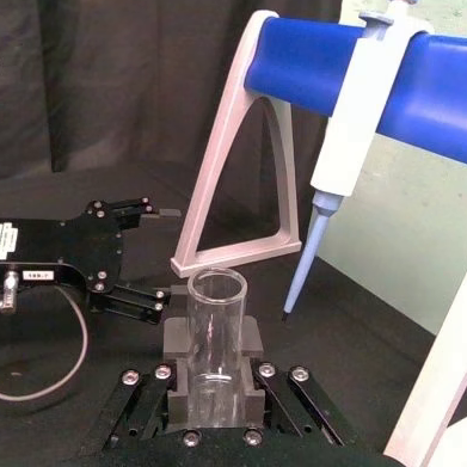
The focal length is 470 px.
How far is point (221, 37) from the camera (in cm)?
77.7
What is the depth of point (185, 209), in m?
0.668
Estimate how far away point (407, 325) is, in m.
0.453
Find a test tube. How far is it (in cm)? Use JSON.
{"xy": [216, 288], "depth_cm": 14.5}
